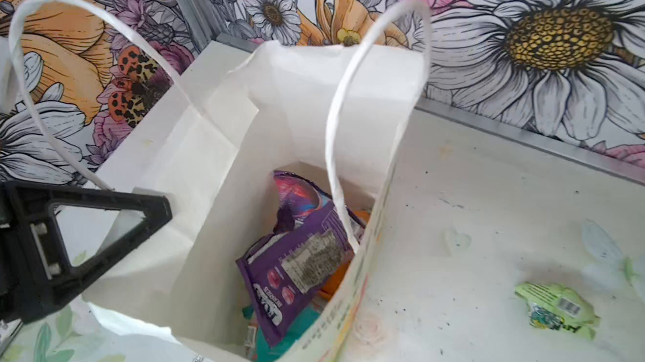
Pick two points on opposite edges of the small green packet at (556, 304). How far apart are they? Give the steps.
Actual size ≈ 4.4 cm
Edges: (551, 329), (561, 284)
Size in pixels = √((561 - 551)² + (329 - 284)²) = 46 px
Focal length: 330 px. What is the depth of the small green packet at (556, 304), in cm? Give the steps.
Depth = focal length × actual size / size in pixels = 330 × 4.4 / 46 = 31.6 cm
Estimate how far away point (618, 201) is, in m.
0.414
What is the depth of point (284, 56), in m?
0.240
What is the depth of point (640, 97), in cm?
37.8
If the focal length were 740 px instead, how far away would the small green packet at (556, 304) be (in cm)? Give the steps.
Depth = focal length × actual size / size in pixels = 740 × 4.4 / 46 = 70.8 cm
